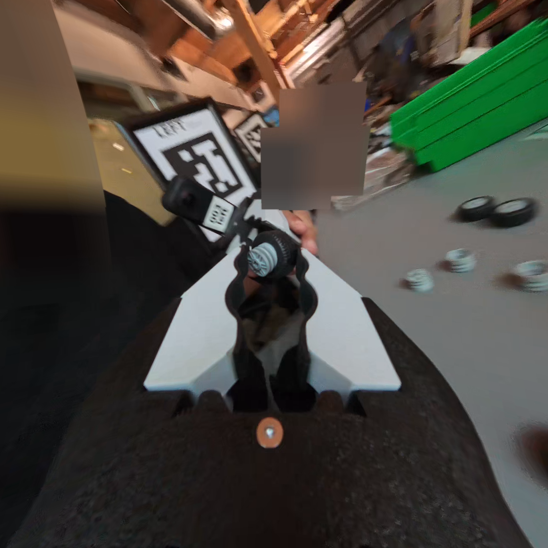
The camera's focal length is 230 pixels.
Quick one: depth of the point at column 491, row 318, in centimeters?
16.6 centimeters
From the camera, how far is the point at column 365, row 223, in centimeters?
39.6 centimeters
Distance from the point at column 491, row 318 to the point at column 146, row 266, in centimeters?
38.1 centimeters
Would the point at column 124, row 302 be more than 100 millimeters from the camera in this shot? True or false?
true
